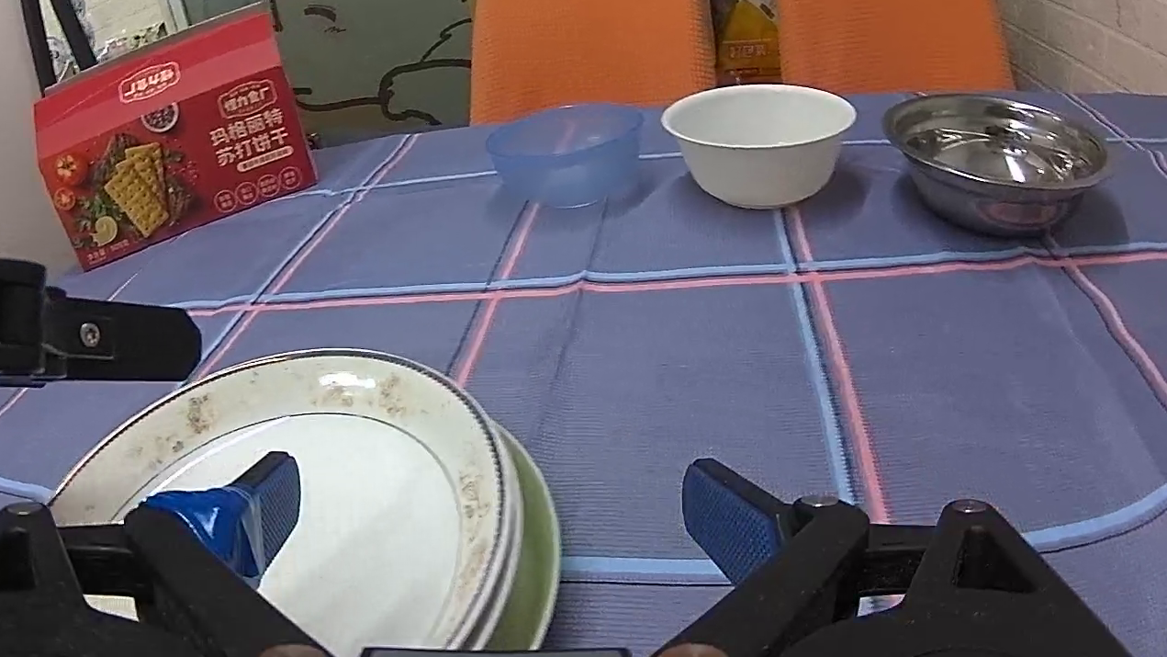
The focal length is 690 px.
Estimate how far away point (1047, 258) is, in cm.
26.5
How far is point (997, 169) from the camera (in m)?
0.318
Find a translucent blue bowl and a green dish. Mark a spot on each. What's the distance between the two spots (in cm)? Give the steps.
Translucent blue bowl: at (574, 154), depth: about 38.5 cm
Green dish: at (523, 623), depth: about 16.0 cm
Gap across the image: about 16.7 cm
Depth gap = 38.5 - 16.0 = 22.5 cm
Straight-line distance = sqrt(gap across the image^2 + depth gap^2) = sqrt(16.7^2 + 22.5^2) = 28.0 cm
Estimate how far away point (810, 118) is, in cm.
38.6
